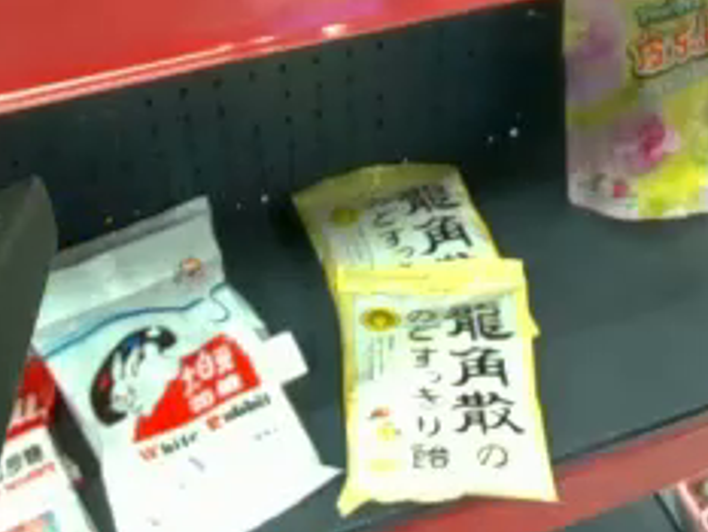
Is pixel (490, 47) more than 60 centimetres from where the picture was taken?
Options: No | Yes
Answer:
Yes
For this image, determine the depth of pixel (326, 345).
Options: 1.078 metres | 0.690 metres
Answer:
0.690 metres
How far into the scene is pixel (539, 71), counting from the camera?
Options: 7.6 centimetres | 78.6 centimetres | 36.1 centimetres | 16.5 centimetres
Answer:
78.6 centimetres
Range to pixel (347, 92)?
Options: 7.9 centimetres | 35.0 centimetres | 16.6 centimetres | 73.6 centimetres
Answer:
73.6 centimetres
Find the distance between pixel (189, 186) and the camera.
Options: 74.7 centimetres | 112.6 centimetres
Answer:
74.7 centimetres
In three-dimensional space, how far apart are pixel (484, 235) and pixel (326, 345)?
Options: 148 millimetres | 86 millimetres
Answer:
148 millimetres
